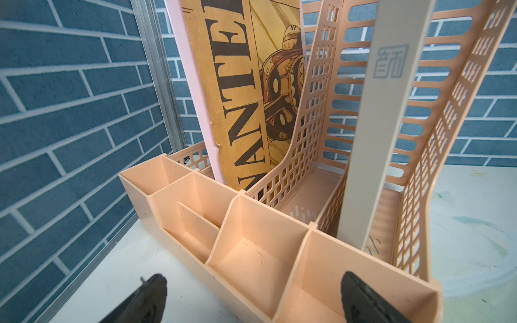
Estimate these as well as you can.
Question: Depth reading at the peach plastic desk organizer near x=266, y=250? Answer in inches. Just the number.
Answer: 8.1

